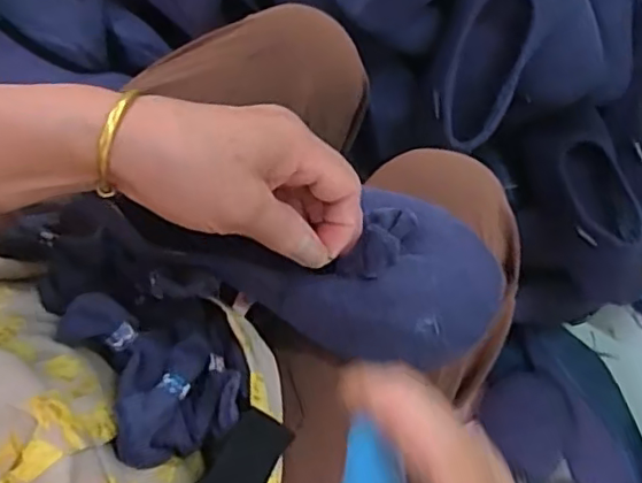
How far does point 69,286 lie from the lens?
0.372m

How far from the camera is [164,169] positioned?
284 millimetres

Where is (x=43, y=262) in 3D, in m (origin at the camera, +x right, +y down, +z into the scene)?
(-0.165, 0.011, 0.396)

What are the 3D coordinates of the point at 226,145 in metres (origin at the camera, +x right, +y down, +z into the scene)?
(-0.042, -0.044, 0.291)

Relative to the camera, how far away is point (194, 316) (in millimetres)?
383

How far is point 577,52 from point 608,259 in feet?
0.688

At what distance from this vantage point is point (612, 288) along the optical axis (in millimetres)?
677

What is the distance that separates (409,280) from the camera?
1.177 ft

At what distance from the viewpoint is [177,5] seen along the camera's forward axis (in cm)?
72.0

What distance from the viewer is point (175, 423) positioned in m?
0.341

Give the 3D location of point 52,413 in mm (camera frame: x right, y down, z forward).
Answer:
(-114, 71, 291)

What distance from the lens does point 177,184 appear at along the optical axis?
28.8 cm

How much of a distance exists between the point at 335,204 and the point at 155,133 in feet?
0.322

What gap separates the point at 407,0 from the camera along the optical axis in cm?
56.4
